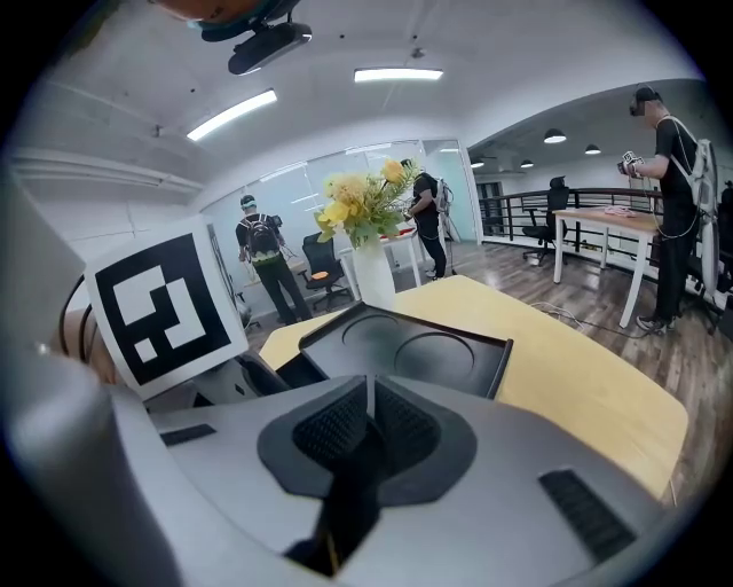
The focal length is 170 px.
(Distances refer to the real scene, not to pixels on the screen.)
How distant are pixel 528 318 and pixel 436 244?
79.70 inches

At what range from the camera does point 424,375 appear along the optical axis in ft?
0.49

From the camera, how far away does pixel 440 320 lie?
336 millimetres

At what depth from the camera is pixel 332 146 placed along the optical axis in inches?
98.28

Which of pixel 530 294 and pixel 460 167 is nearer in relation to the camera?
pixel 530 294

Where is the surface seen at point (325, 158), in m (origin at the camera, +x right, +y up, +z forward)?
(-0.796, 2.338, 2.549)

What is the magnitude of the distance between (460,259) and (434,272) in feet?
2.64

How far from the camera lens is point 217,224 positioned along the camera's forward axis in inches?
97.60

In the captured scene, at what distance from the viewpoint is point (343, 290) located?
9.539 feet

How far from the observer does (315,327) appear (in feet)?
1.41

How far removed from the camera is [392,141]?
102.86 inches

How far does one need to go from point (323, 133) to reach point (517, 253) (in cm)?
396.8

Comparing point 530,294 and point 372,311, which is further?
point 530,294

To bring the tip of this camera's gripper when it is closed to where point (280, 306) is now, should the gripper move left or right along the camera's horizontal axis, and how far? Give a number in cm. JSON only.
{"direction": "left", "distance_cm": 116.8}

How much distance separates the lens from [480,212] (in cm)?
345.7

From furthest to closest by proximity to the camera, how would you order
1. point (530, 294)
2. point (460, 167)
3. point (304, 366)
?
point (460, 167), point (530, 294), point (304, 366)

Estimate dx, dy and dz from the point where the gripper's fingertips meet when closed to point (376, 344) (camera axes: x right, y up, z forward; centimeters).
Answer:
(1.3, -1.1, 10.2)

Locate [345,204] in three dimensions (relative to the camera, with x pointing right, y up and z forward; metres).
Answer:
(-0.039, 0.130, 0.240)

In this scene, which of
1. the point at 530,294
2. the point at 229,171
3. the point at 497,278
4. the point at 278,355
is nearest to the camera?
the point at 278,355

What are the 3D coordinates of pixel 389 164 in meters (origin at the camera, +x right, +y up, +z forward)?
(0.026, 0.181, 0.213)

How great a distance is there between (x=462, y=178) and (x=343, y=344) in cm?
437.4

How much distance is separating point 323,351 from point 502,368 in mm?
197

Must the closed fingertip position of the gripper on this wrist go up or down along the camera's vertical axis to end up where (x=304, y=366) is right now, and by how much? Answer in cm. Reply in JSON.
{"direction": "down", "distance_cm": 5.3}

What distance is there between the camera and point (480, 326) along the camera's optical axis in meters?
0.28

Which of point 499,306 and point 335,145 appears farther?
point 335,145

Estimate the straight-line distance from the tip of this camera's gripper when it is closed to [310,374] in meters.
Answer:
0.16

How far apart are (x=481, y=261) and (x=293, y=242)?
10.599 ft
